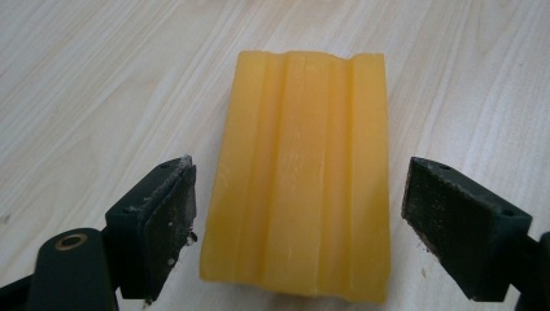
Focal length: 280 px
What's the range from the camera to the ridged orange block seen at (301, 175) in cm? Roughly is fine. 11 cm
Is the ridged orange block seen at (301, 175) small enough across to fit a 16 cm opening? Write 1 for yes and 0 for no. 1
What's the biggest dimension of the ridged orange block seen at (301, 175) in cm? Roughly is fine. 10 cm
